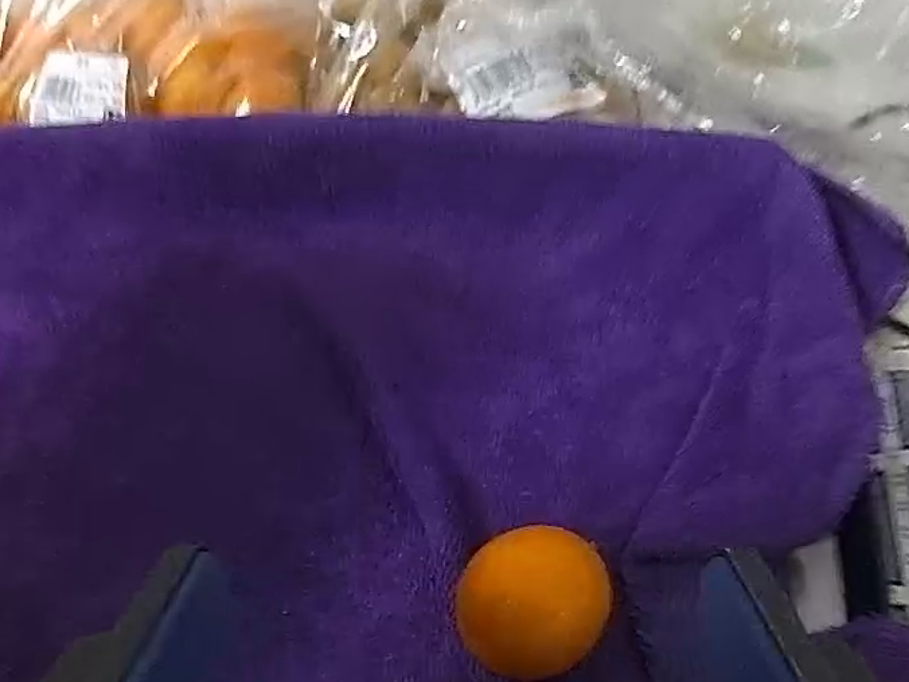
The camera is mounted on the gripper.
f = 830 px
Estimate the oval orange fruit at pixel (530,603)'s real width, not how big it looks in the image. [millimetres] Number only. -> 30
What is the depth value of the purple towel in millimetres? Number only. -> 232
